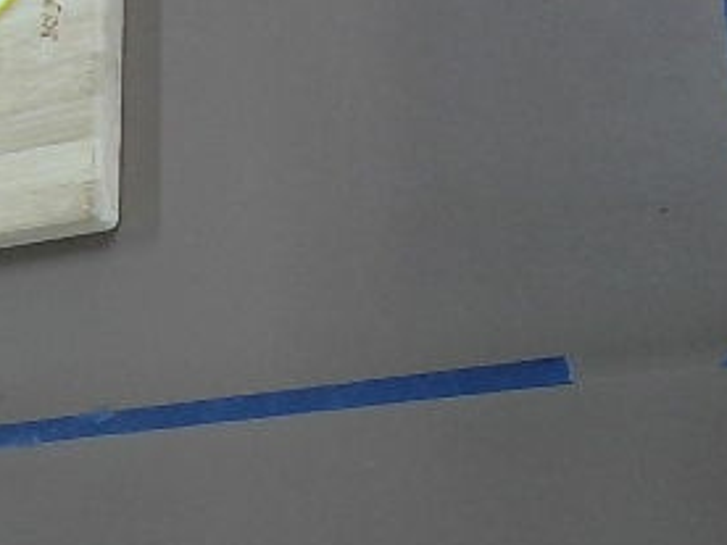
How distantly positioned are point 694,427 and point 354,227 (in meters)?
0.15

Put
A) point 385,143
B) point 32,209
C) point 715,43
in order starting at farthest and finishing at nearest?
point 32,209, point 385,143, point 715,43

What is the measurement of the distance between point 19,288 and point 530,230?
22.4 cm

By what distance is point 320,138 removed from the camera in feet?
1.59

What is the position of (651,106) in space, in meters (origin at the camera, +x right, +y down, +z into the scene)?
(0.103, -0.059, 0.439)

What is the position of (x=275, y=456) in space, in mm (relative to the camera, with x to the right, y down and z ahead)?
(-33, 70, 458)

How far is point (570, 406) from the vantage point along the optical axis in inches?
16.66

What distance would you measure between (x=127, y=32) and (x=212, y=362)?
0.16 metres

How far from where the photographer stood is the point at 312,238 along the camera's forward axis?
1.559ft

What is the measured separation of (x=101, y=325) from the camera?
1.644 feet

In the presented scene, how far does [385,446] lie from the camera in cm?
44.4

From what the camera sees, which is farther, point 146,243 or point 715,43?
point 146,243

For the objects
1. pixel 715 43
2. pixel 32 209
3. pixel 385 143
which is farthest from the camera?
pixel 32 209

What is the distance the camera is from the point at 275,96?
497mm

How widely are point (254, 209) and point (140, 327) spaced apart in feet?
0.22

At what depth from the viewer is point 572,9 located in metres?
0.46

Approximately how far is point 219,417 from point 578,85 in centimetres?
18.5

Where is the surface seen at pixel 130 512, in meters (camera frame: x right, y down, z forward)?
(-0.092, 0.094, 0.475)

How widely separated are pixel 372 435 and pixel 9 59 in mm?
237

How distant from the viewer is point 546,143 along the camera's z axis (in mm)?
450

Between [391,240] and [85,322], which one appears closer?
[391,240]

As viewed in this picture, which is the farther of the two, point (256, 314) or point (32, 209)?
point (32, 209)

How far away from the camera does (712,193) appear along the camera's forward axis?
1.388 feet
